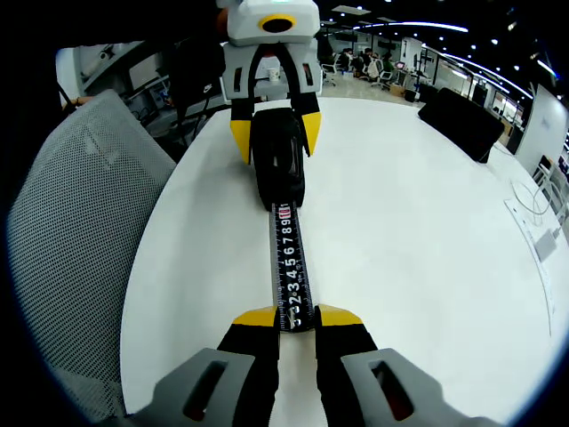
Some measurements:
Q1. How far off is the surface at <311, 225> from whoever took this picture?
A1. I'd say 17.4 centimetres.

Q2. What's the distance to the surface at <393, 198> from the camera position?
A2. It's roughly 19.0 centimetres from the lens.

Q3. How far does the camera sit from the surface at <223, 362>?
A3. It's 4.8 centimetres away.

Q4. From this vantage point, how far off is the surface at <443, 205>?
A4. Looks like 18.1 centimetres.

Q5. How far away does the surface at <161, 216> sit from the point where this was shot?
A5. 19.6 centimetres, roughly.

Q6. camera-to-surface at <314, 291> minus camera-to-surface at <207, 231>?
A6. -4.1 centimetres, approximately.

